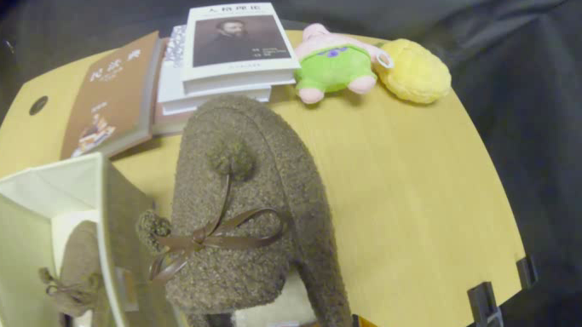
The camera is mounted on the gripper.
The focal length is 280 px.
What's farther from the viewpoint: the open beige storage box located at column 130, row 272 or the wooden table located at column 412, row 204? The wooden table is deeper.
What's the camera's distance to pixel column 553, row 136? Depth: 66.7 centimetres.
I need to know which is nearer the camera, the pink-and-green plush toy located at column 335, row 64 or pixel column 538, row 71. The pink-and-green plush toy located at column 335, row 64 is nearer the lens.
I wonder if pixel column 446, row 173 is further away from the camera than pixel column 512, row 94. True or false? false
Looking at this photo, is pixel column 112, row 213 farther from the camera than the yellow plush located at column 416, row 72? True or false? false
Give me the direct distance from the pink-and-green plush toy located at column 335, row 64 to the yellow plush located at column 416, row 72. It's about 18.0 centimetres.
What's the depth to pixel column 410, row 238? Close to 39.8 centimetres.
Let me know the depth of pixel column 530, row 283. Its depth is about 36.5 centimetres.
